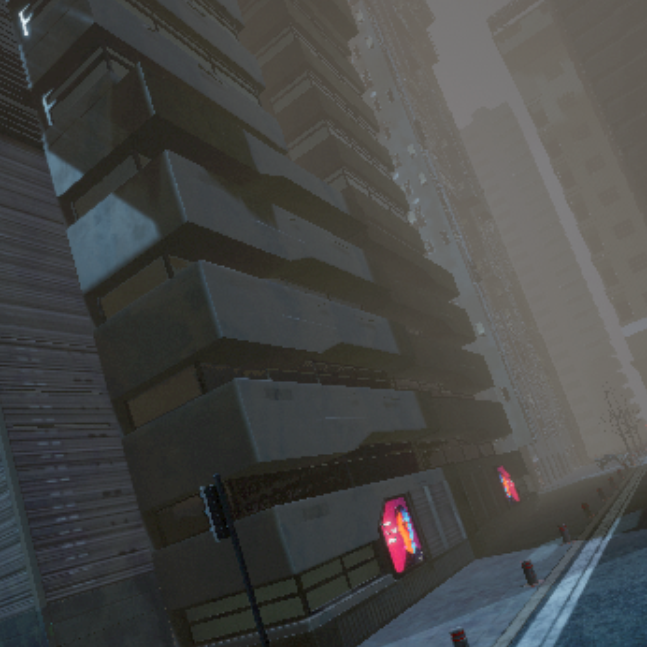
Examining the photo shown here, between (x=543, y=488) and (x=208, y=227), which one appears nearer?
(x=208, y=227)

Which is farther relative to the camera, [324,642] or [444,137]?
[444,137]

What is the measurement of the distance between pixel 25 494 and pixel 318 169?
24.1 metres

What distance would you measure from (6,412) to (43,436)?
0.94 m

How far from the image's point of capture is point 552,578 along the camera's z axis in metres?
12.9

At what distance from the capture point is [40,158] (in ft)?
57.9

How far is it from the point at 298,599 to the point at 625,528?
407 inches

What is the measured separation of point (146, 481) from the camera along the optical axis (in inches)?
573

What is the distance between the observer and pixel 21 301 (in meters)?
14.8

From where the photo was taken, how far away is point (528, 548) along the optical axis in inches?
731

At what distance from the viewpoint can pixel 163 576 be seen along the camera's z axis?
13920 mm

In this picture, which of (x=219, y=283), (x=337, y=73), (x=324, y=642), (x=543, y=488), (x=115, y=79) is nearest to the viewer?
(x=324, y=642)

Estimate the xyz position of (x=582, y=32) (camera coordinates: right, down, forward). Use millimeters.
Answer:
(29786, -32527, 73323)

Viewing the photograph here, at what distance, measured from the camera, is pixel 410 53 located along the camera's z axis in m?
76.5

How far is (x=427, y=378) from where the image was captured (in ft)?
95.1

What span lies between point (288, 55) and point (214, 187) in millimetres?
20992

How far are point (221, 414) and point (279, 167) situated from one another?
33.3ft

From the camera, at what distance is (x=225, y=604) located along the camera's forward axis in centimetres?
1348

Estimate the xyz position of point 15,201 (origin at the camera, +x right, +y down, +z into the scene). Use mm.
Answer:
(-7801, -2969, 16179)

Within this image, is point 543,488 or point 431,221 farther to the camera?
point 431,221

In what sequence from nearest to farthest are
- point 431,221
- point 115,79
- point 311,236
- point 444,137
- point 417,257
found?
point 115,79, point 311,236, point 417,257, point 431,221, point 444,137

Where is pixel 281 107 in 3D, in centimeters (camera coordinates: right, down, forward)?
(-223, -1151, 3514)

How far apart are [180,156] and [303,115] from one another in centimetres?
1917
